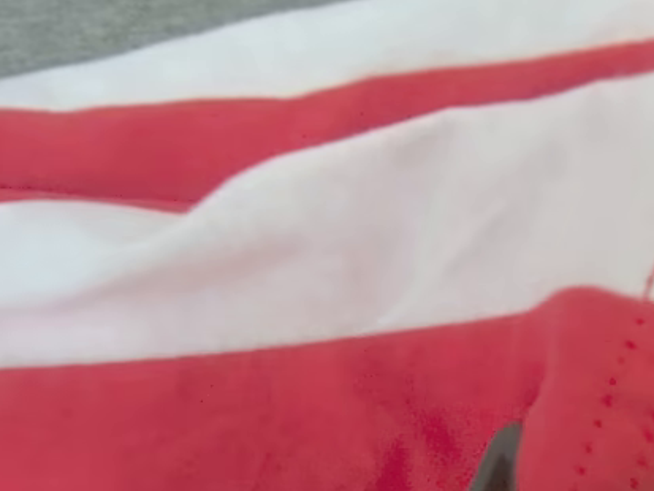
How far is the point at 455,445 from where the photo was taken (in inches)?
4.57

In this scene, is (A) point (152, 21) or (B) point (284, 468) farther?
(A) point (152, 21)

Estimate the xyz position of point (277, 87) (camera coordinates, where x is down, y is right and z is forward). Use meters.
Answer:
(-0.025, -0.007, 0.142)

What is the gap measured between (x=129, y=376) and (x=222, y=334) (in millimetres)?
16

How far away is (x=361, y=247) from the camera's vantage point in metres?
0.130

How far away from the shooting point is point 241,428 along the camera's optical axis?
129mm

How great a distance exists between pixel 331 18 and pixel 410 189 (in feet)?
0.102

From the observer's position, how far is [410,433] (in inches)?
4.73

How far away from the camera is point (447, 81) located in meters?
0.134

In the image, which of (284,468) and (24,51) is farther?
(24,51)

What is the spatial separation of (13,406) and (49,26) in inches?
2.42

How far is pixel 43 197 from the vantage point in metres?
0.147

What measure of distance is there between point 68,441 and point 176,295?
29 mm

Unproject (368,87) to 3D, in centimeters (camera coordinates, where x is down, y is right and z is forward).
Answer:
(-2.5, 0.7, 13.7)

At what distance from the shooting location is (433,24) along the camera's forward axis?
0.136 meters

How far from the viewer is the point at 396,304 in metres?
0.128

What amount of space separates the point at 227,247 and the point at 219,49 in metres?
0.033

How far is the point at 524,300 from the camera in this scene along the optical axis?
11.8cm

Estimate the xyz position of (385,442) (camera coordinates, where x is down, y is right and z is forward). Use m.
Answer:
(0.030, 0.008, 0.121)
